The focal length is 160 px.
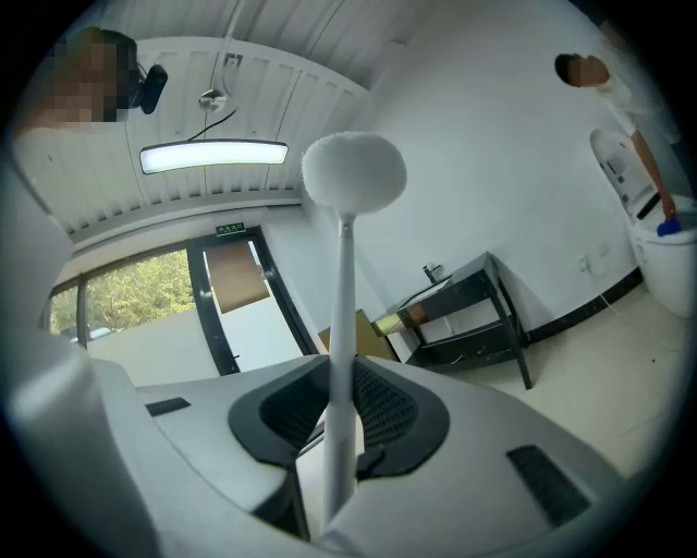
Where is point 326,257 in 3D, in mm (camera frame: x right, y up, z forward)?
(-268, 217, 2150)

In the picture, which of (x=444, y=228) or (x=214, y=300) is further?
(x=214, y=300)

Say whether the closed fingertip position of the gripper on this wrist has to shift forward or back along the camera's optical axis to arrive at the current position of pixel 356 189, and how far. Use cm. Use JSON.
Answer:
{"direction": "forward", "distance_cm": 2.7}

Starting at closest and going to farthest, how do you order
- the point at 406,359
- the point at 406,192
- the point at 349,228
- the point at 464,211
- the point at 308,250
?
the point at 349,228, the point at 464,211, the point at 406,192, the point at 406,359, the point at 308,250

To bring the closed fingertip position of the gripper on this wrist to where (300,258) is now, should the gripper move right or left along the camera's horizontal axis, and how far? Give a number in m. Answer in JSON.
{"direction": "left", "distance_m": 0.557}

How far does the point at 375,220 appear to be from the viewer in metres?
1.743

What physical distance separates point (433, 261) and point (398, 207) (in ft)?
2.022

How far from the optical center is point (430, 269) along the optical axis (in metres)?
1.429

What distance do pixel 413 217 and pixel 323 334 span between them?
1427 millimetres

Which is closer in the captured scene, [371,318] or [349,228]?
[349,228]

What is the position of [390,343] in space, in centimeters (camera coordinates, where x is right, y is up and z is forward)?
(40.2, -63.7, 141.2)

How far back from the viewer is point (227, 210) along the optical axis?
174.2cm

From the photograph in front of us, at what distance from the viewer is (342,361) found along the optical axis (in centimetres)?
10.5

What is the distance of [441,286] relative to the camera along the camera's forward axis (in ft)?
3.540

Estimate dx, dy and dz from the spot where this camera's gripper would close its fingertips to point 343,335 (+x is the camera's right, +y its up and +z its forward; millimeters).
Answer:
(5, 10, 7)

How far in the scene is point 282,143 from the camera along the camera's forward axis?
4.088 feet

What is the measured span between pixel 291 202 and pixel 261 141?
1178 millimetres

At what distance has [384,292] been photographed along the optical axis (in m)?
1.851

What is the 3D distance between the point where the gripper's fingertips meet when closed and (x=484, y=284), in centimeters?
94.6

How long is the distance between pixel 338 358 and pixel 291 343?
190.9 centimetres

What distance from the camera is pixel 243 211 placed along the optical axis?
1851 mm

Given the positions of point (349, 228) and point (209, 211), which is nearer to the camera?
point (349, 228)

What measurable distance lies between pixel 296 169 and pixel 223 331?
223.8 centimetres

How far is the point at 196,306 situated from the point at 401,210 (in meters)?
2.353

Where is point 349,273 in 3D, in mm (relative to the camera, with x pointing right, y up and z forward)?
(2, 1, 135)

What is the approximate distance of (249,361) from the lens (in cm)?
144.9

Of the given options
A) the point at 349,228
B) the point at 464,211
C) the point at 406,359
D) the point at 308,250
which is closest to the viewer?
the point at 349,228
